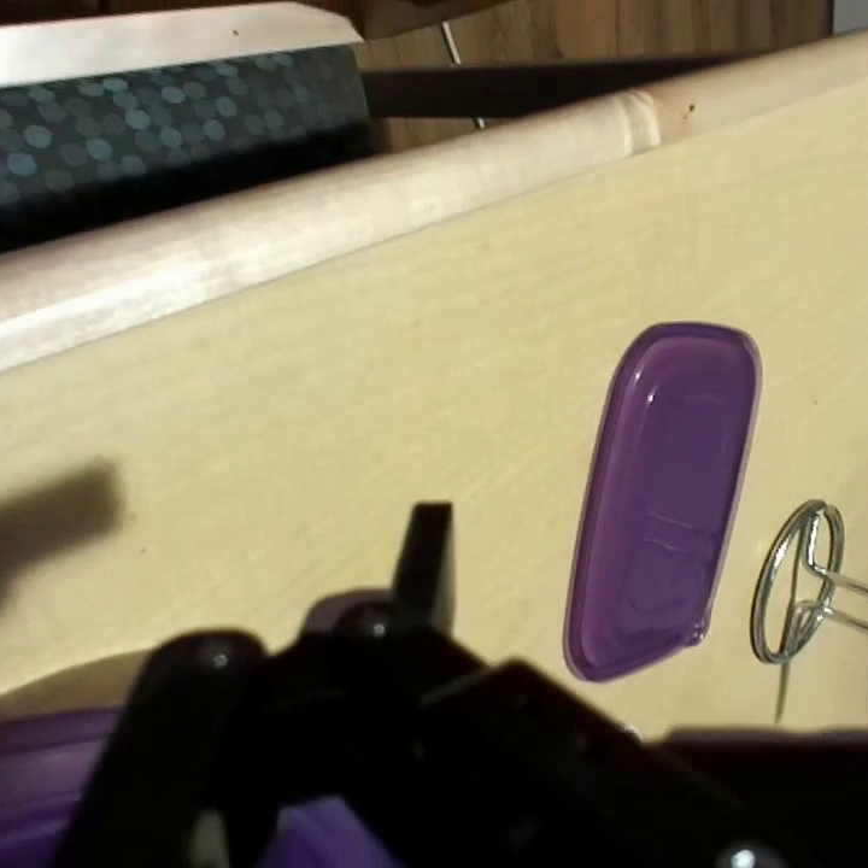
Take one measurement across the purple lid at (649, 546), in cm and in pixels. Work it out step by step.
Physical size ~ 21.1 cm
Edge pixels: (620, 675), (699, 325)
Size in the image = sqrt((699 - 620)**2 + (675 - 325)**2) = 359 px
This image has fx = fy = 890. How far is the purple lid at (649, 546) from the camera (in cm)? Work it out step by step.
Distance = focal length * physical size / size in the image = 890 * 21.1 / 359 = 52.3 cm
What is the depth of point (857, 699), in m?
0.927
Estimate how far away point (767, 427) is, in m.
0.613
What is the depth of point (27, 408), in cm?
25.9
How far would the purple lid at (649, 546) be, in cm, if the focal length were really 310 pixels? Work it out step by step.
Distance = focal length * physical size / size in the image = 310 * 21.1 / 359 = 18.2 cm
